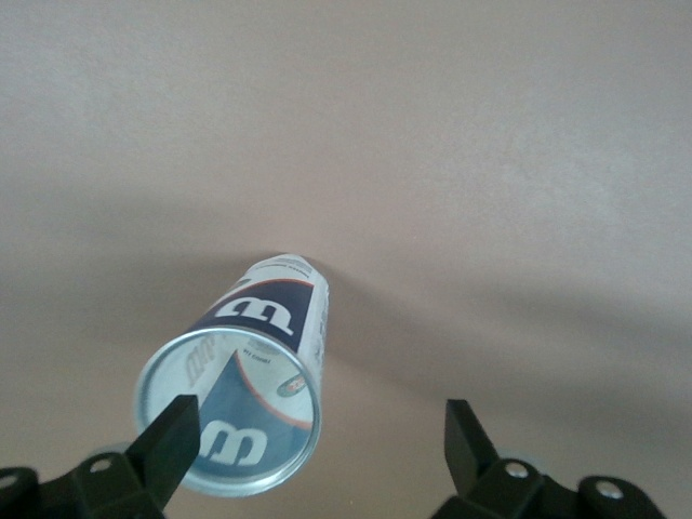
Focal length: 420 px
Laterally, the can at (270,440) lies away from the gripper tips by 0.026 metres left.
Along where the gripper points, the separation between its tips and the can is 0.026 metres.
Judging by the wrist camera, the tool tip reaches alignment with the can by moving down.
